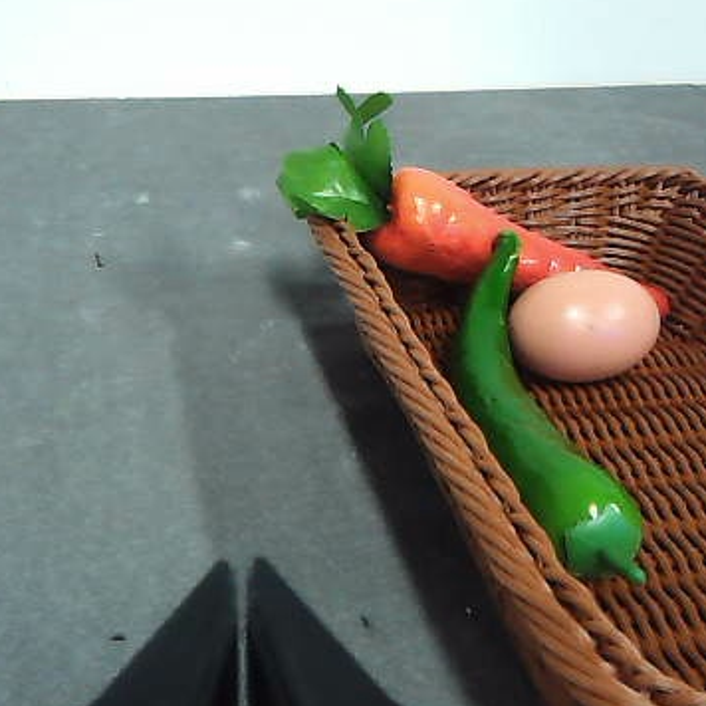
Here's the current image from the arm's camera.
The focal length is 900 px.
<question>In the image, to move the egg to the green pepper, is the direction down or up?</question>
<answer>down</answer>
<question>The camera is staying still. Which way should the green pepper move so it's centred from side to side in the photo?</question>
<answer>left</answer>
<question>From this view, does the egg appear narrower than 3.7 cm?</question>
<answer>no</answer>
